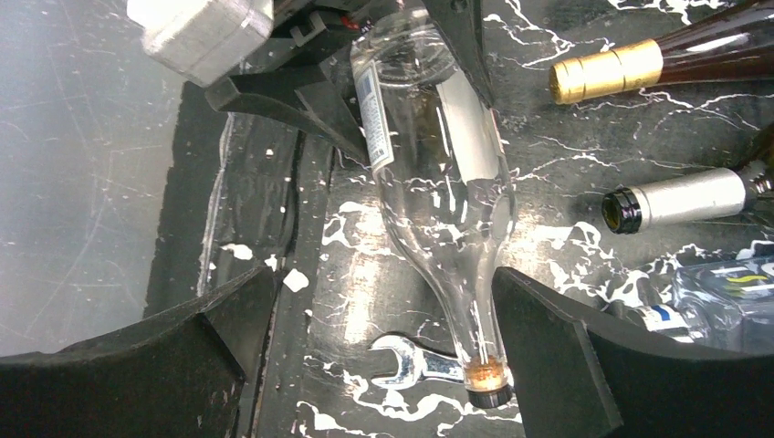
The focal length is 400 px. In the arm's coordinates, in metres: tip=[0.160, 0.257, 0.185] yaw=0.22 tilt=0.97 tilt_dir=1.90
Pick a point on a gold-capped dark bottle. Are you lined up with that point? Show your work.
Gold-capped dark bottle: pixel (718, 49)
Going straight down, the gripper lands at: (415, 265)
Offset right in the image ≈ 0.195 m
Offset up in the image ≈ 0.134 m
Image right, in the arm's axes = (cos(yaw), sin(yaw)) = (cos(0.22), sin(0.22)) = (0.976, 0.218)
Image up, in the arm's axes = (-sin(yaw), cos(yaw)) = (-0.218, 0.976)
Move = offset right × image right + offset up × image up = 0.195 × (0.976, 0.218) + 0.134 × (-0.218, 0.976) = (0.161, 0.173) m
New position = tip + move = (0.160, 0.257) + (0.161, 0.173) = (0.321, 0.430) m
Distance to move = √(0.161² + 0.173²) = 0.236 m
Lined up (within 0.02 m)? 0.236 ≥ 0.02, so no
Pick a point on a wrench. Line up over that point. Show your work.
Wrench: pixel (423, 364)
Going straight down, the gripper lands at: (415, 265)
Offset right in the image ≈ 0.005 m
Offset up in the image ≈ -0.077 m
Image right, in the arm's axes = (cos(yaw), sin(yaw)) = (cos(0.22), sin(0.22)) = (0.976, 0.218)
Image up, in the arm's axes = (-sin(yaw), cos(yaw)) = (-0.218, 0.976)
Move = offset right × image right + offset up × image up = 0.005 × (0.976, 0.218) + (-0.077) × (-0.218, 0.976) = (0.022, -0.074) m
New position = tip + move = (0.160, 0.257) + (0.022, -0.074) = (0.182, 0.183) m
Distance to move = √(0.022² + (-0.074)²) = 0.077 m
Lined up to begin with (within 0.02 m)? 0.077 ≥ 0.02, so no
